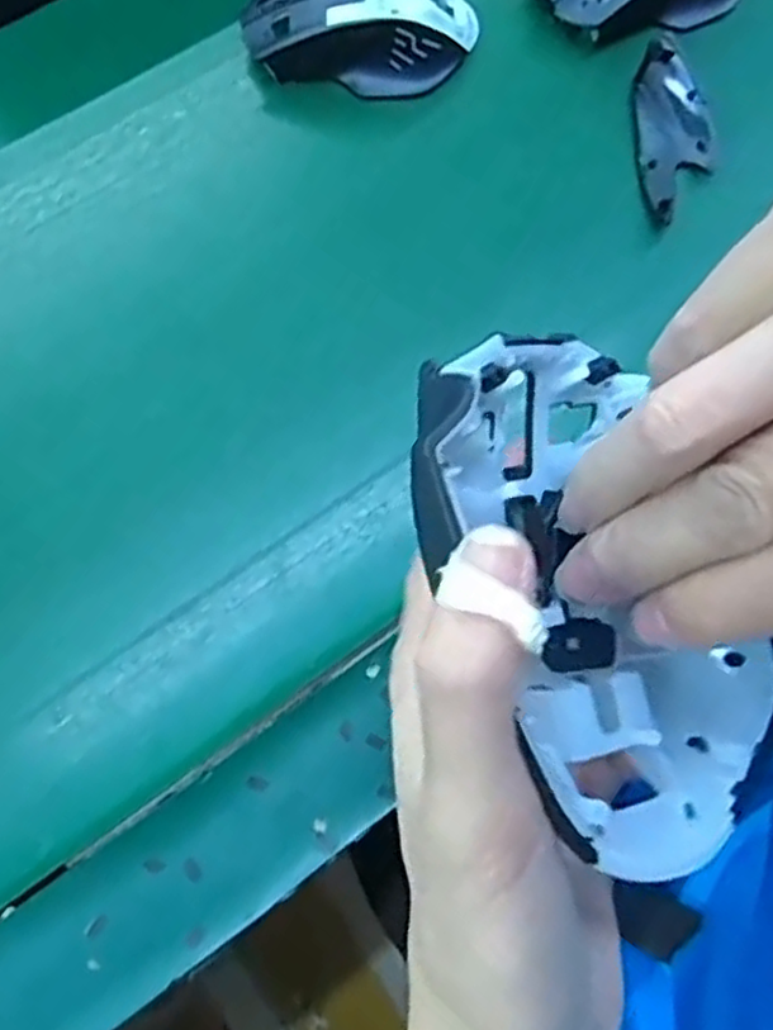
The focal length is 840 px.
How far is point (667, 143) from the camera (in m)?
0.383
